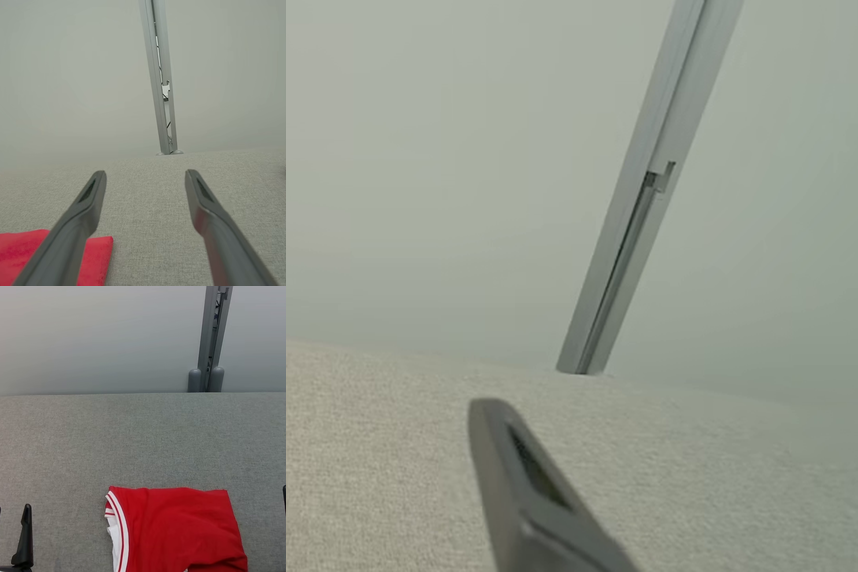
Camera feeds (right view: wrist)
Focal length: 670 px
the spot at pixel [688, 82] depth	796 millimetres
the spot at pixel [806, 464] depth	480 millimetres
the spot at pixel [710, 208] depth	858 millimetres
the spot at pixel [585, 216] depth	803 millimetres
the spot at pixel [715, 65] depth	799 millimetres
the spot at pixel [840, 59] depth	838 millimetres
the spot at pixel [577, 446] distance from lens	407 millimetres
